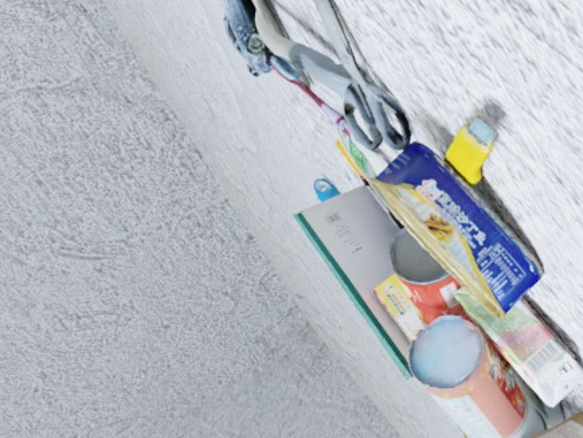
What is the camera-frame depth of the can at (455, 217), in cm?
94.8
